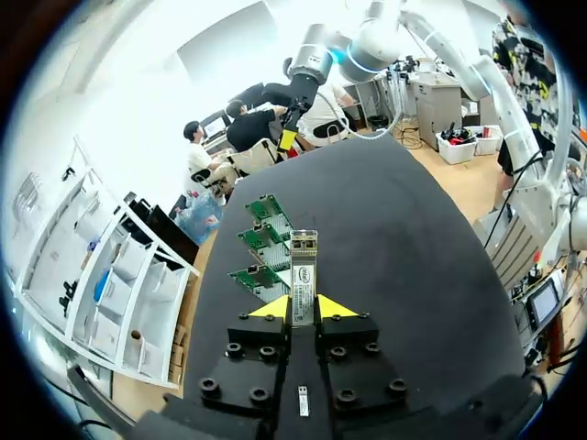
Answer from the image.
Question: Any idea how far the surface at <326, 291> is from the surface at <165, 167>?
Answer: Approx. 110.0 inches

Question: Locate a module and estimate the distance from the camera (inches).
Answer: <303, 269>, 4.5 inches

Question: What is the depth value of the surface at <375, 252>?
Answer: Approx. 14.0 inches

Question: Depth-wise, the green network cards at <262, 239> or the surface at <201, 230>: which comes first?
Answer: The green network cards at <262, 239>

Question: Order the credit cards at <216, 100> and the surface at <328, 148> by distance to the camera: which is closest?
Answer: No credit cards in view, so I can't say.

